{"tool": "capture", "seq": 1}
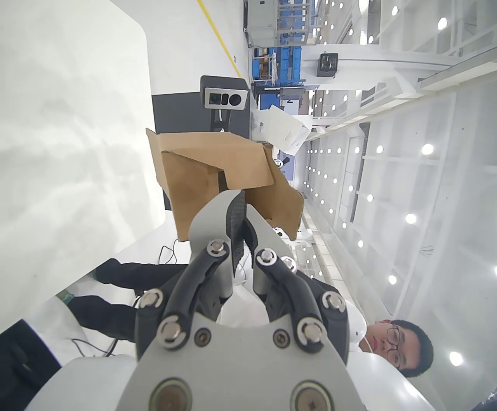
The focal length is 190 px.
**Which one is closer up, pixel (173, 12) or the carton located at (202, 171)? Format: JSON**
{"estimate": "carton located at (202, 171)"}

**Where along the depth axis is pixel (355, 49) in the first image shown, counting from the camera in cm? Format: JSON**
{"estimate_cm": 425.1}

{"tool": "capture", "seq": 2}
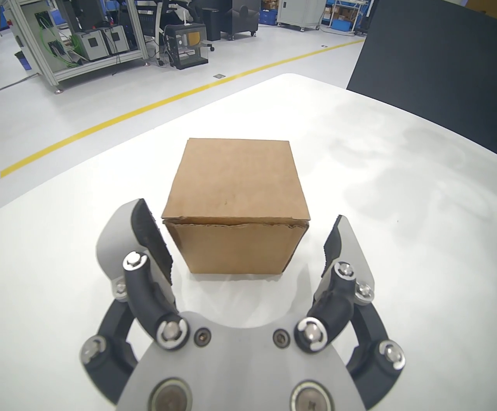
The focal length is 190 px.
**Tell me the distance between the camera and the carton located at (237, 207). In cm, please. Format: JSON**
{"estimate_cm": 10.6}

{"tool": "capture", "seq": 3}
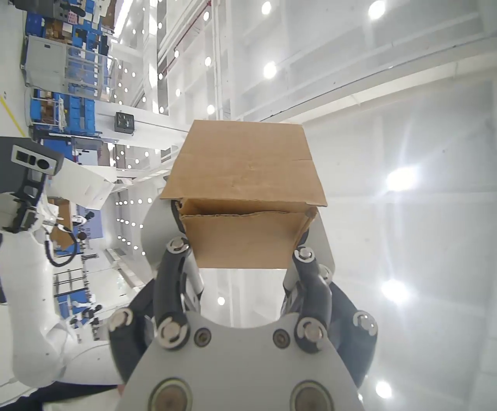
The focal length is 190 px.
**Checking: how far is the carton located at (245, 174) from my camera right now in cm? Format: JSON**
{"estimate_cm": 10.4}

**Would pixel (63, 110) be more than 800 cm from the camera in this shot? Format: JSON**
{"estimate": false}

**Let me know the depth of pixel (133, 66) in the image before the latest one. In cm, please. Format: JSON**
{"estimate_cm": 234.4}

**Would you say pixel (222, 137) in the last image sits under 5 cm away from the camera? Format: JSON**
{"estimate": false}

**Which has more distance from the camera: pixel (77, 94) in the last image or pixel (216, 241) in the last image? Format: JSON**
{"estimate": "pixel (77, 94) in the last image"}

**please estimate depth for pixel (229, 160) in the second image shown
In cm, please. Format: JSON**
{"estimate_cm": 13.1}

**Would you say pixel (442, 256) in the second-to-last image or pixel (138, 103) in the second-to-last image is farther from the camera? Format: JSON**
{"estimate": "pixel (138, 103) in the second-to-last image"}

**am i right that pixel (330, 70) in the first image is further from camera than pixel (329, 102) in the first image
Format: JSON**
{"estimate": false}

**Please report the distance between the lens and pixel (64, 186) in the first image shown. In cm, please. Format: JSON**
{"estimate_cm": 33.4}

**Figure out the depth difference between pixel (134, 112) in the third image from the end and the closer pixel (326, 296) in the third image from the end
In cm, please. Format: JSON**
{"estimate_cm": 41.8}

